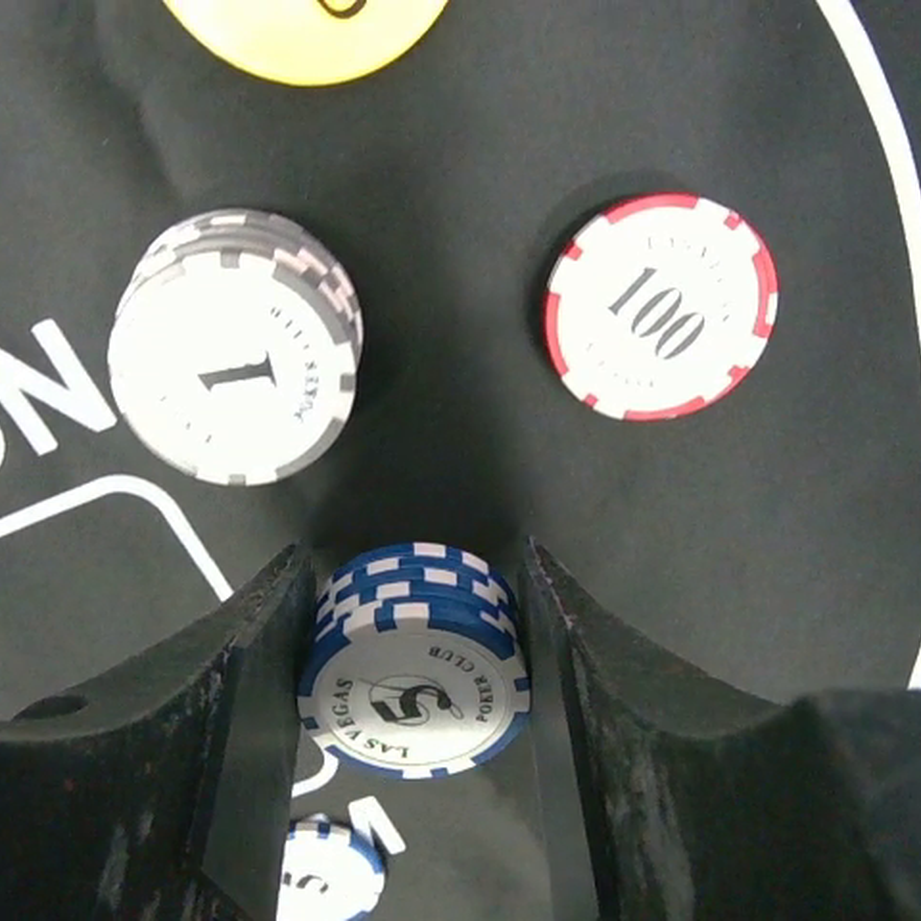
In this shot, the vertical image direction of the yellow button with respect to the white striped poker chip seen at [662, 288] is up.
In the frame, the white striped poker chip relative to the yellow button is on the right.
